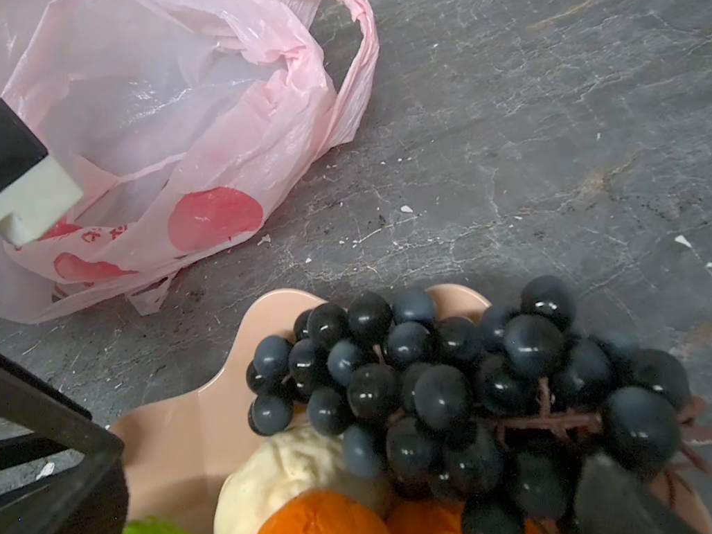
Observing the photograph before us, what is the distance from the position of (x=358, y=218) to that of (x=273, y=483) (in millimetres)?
189

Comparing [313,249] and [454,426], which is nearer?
[454,426]

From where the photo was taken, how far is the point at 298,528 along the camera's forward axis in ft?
0.49

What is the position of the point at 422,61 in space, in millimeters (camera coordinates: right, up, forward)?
(60, 175, 405)

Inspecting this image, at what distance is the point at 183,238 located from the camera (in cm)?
33.1

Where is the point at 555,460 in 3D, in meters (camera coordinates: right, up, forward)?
(0.058, -0.052, 0.143)

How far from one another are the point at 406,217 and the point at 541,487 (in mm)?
207

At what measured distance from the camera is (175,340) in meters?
0.34

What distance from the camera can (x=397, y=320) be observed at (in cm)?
19.2

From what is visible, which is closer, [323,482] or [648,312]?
[323,482]

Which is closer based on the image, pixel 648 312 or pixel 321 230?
pixel 648 312

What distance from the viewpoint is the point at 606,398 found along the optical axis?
0.461 feet

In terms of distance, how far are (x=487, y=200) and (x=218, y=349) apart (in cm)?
20.3

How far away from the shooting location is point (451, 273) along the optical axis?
11.41 inches

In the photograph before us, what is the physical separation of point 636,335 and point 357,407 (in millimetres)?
157

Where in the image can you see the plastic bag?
(149, 98)

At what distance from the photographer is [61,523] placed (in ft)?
0.25

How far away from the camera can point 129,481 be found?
22.7 cm
